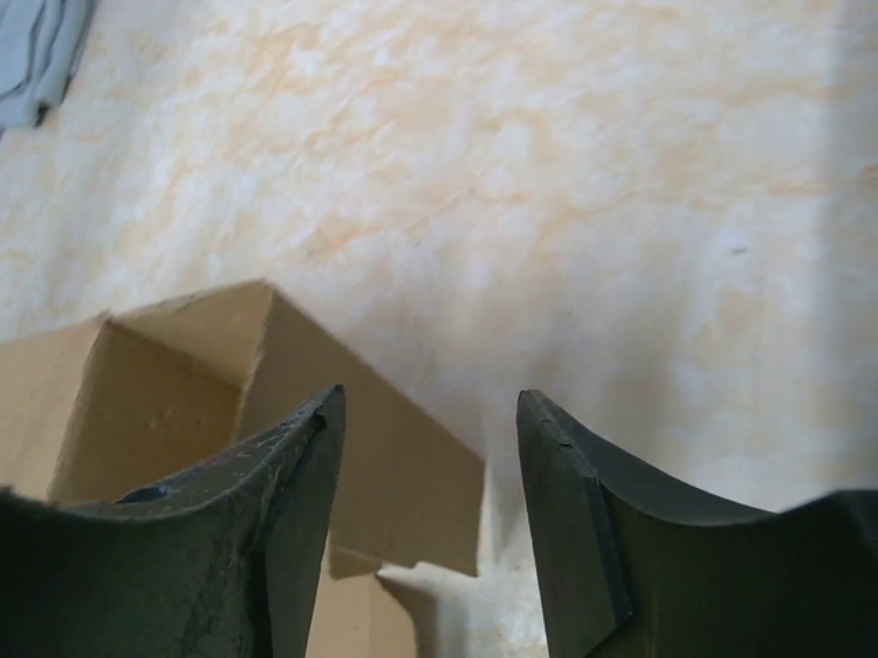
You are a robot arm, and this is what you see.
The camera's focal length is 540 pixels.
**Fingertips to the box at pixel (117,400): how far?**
9.9 centimeters

